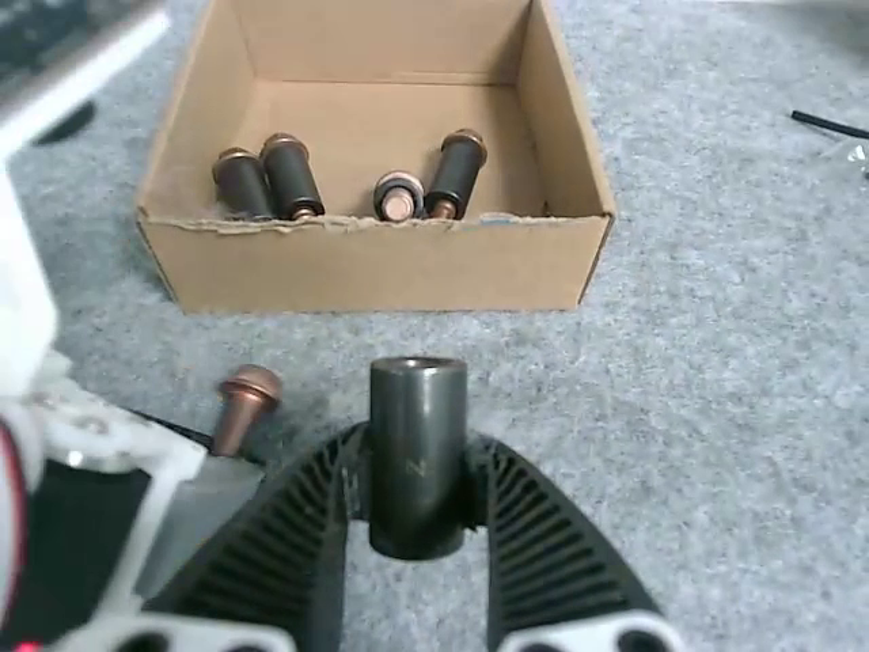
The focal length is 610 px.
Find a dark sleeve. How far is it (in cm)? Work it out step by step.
Location: (417, 448)
Endpoints: (370, 459), (465, 457)
Apparent size = sqrt((465 - 370)^2 + (459 - 457)^2) = 95 px
True size: about 1.9 cm
Distance from the camera = focal length * true size / apparent size = 610 * 1.9 / 95 = 12.2 cm
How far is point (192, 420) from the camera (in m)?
0.20
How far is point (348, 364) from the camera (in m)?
0.22
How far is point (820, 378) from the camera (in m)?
0.23
